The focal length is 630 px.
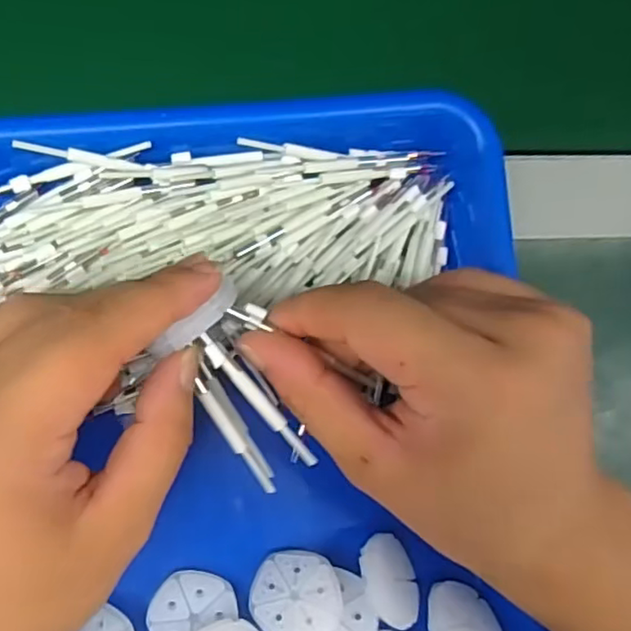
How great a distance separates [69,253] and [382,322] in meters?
0.129

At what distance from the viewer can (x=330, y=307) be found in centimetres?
20.6

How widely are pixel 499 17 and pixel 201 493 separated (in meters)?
0.615

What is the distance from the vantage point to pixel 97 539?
0.575 ft

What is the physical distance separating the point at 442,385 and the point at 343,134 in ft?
0.479

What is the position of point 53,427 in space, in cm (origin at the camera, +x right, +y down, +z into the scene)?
(-7.2, 3.1, 16.0)

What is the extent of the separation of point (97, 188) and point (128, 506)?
0.134 meters

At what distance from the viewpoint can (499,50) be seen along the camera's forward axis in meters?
0.712

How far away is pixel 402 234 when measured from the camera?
0.290 meters

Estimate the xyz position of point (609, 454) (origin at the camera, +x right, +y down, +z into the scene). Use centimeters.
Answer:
(13.8, 6.9, 32.4)

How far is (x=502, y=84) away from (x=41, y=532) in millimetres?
682

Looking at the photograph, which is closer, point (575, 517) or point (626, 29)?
point (575, 517)

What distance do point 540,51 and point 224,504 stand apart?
1.929 feet

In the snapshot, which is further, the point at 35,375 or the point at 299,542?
the point at 299,542

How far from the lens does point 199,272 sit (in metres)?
0.195

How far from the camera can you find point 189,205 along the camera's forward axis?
26.5 cm

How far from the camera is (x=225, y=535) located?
0.280 m

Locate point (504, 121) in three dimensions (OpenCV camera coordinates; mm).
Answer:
(190, -200, 721)

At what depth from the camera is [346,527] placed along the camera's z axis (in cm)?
27.8

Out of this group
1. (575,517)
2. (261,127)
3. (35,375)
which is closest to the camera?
(35,375)

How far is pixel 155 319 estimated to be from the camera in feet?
0.596

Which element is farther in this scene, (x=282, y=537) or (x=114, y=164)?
(x=282, y=537)

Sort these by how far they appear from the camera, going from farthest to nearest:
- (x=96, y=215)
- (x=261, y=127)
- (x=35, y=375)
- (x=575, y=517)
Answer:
(x=261, y=127)
(x=96, y=215)
(x=575, y=517)
(x=35, y=375)
